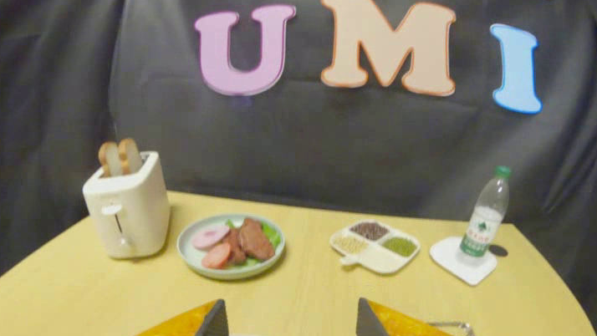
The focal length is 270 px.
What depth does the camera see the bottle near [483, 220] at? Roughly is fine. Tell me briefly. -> Roughly 42 centimeters.
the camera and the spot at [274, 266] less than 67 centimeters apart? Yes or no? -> Yes.
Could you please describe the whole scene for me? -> A light yellow tabletop holds a white toaster with bread in it, a plate of food, a small divided dish with different contents in its sections, and a clear bottle with a green cap. Behind the table hangs a dark cloth with large pastel letters on it. Two gripper fingers with orange-yellow parts show at the bottom edge.
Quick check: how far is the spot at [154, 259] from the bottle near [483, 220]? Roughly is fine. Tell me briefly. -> Straight line: 65 centimeters.
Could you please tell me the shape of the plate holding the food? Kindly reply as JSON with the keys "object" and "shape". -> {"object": "plate", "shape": "round"}
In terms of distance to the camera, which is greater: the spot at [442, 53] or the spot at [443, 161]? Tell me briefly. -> The spot at [443, 161] is further.
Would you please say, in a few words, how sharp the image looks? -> Slightly blurry and soft.
